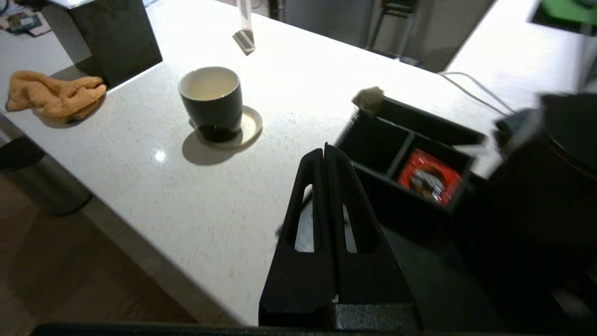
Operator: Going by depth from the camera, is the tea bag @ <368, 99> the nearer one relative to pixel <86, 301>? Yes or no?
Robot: Yes.
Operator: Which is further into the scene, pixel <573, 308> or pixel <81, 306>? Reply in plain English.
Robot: That would be pixel <81, 306>.
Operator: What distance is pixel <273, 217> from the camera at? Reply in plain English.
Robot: 39.1 cm from the camera.
